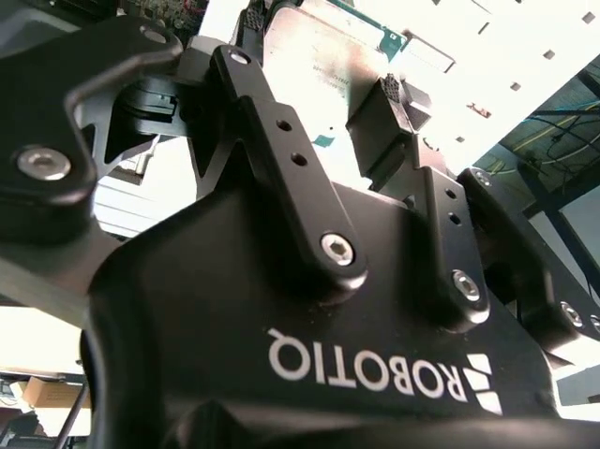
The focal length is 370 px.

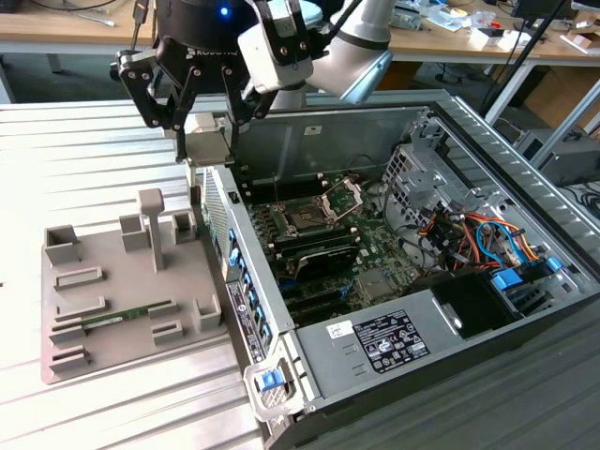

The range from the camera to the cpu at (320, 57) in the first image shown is 6.2 inches.
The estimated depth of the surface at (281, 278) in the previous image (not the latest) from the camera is 3.0 inches.
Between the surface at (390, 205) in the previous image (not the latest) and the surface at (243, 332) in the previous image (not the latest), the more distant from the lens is the surface at (390, 205) in the previous image (not the latest).
